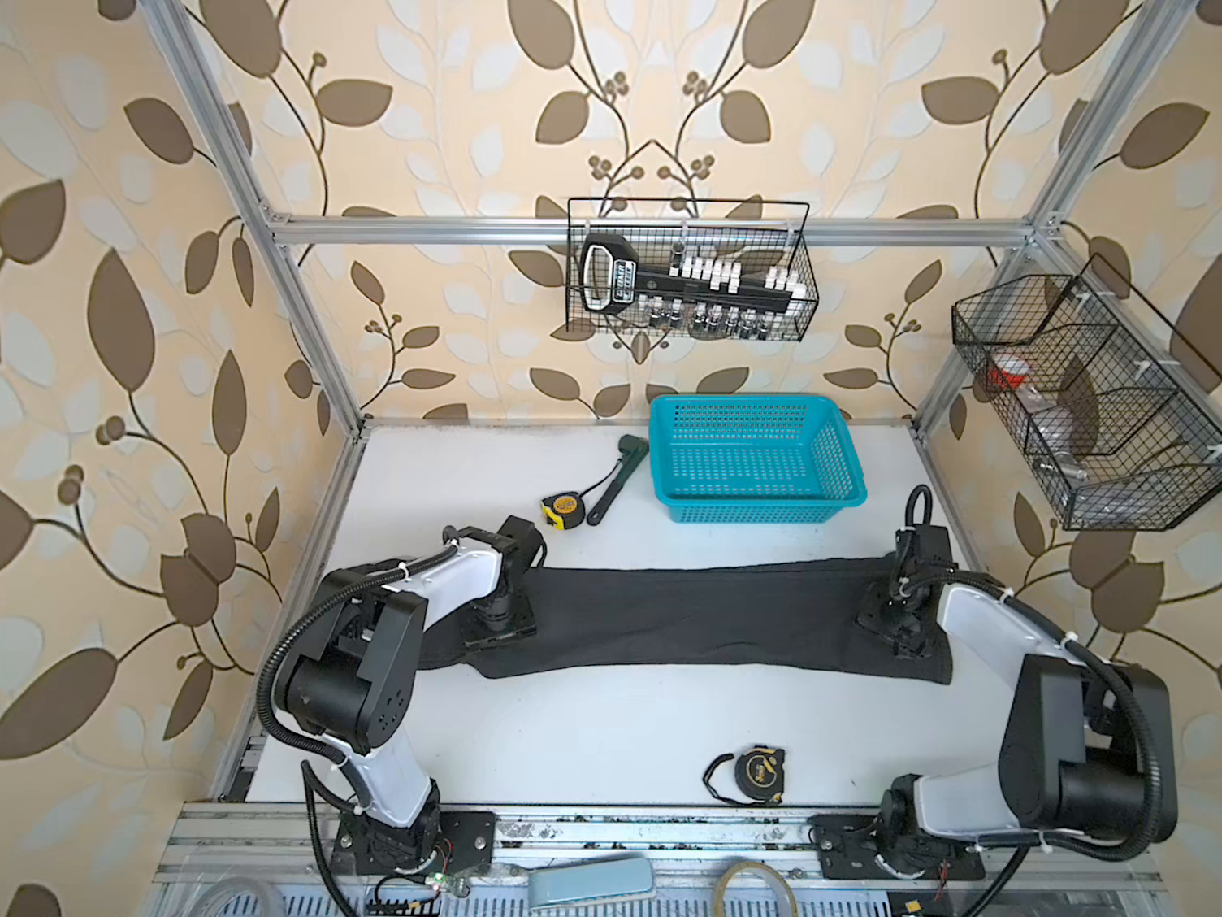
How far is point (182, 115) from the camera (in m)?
0.781
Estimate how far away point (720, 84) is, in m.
0.794
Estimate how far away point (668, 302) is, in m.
0.887
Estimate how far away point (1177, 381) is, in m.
0.691
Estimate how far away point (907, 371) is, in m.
1.168
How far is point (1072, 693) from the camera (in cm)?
45.0
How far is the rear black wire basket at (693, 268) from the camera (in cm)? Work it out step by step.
Real size ~ 21.4 cm
Edge pixels: (693, 199), (693, 336)
Apparent size = 336 - 199 = 137 px
Focal length ~ 600 px
Distance = focal length * real size / apparent size = 600 * 21.4 / 137 = 93.7 cm
